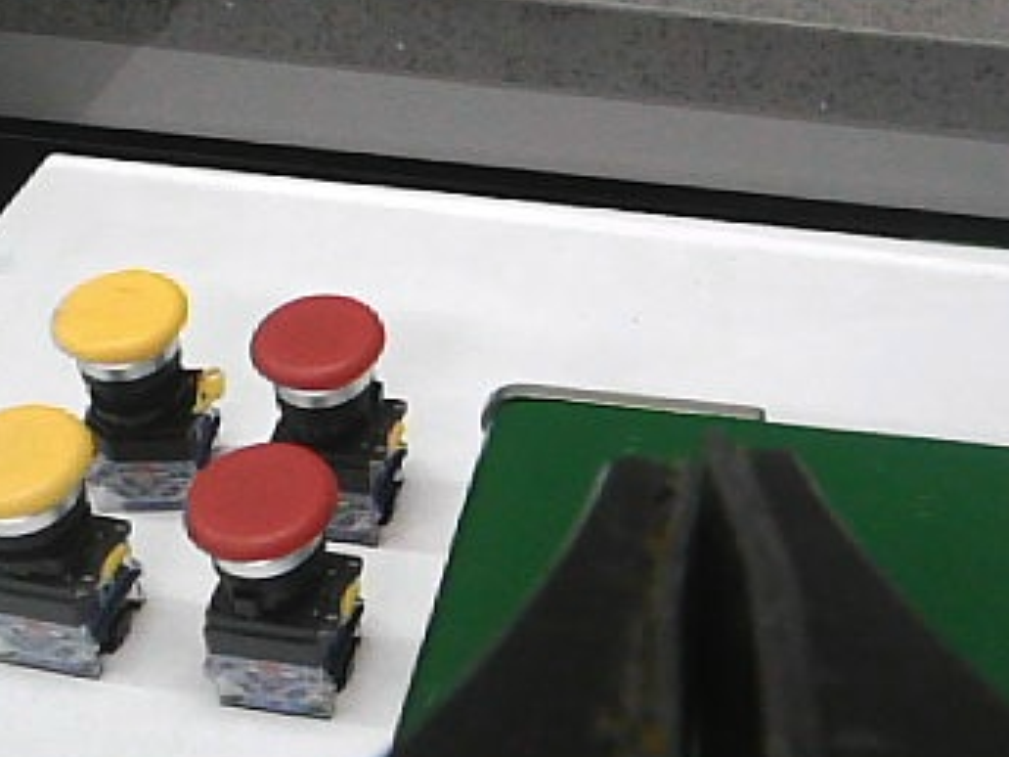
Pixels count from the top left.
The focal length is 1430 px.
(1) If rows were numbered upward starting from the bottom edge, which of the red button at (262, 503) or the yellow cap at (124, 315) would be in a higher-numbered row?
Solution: the yellow cap
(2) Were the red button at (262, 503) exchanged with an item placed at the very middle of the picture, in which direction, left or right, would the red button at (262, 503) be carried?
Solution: right
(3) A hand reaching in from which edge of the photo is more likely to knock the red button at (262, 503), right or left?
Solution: left
